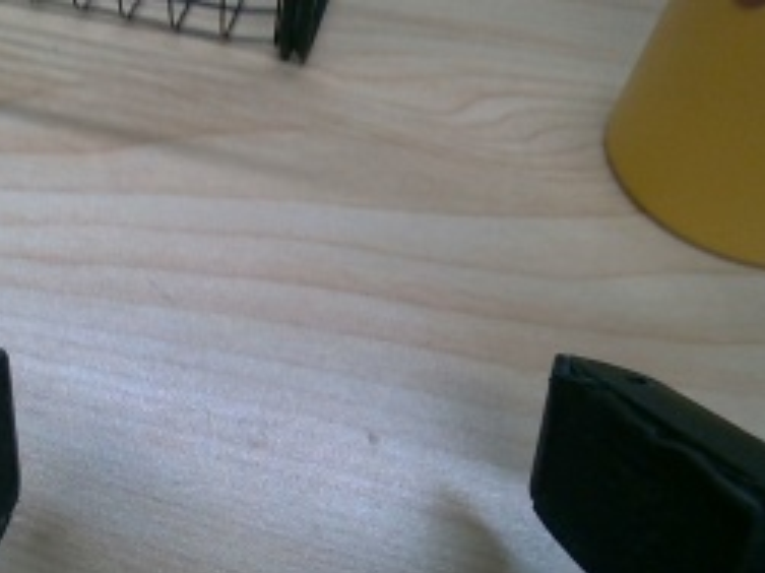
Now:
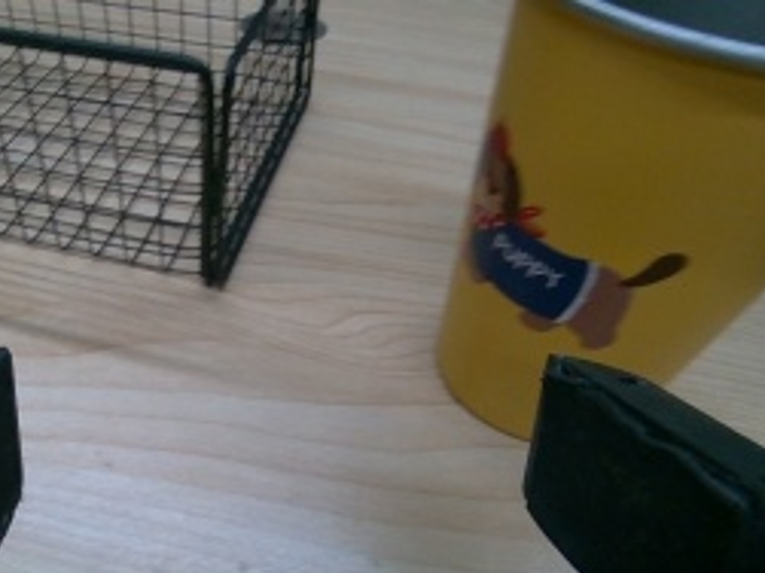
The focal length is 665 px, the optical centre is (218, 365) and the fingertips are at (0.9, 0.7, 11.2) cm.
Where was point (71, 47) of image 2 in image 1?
out of view
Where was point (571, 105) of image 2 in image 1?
out of view
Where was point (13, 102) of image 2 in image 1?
out of view
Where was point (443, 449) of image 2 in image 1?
[629, 275]
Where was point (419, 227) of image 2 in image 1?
out of view
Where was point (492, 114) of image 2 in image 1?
out of view
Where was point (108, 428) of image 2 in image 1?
[163, 247]
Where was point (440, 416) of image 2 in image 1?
[619, 230]
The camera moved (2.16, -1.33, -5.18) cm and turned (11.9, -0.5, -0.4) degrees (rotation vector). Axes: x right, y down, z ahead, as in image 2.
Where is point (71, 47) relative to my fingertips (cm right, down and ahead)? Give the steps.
In image 1: out of view, so can't triangulate
Estimated depth ≈ 17.5 cm
Right of the camera = (x - centre x) × depth / focal length = (71 - 218) × 17.5 / 665 = -3.9 cm
Down from the camera = (y - centre y) × depth / focal length = (47 - 365) × 17.5 / 665 = -8.4 cm
Offset = (right, down, depth) - fingertips = (-3.9, -8.4, 17.5) - (0.9, 0.7, 11.2) = (-4.8, -9.1, 6.3) cm
If I closed now, would that point be between the fingertips? no
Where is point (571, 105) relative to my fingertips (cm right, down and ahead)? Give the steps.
In image 1: out of view, so can't triangulate
Estimated depth ≈ 12.2 cm
Right of the camera = (x - centre x) × depth / focal length = (571 - 218) × 12.2 / 665 = 6.5 cm
Down from the camera = (y - centre y) × depth / focal length = (105 - 365) × 12.2 / 665 = -4.8 cm
Offset = (right, down, depth) - fingertips = (6.5, -4.8, 12.2) - (0.9, 0.7, 11.2) = (5.6, -5.5, 1.0) cm
If I closed now, would that point be between the fingertips? no
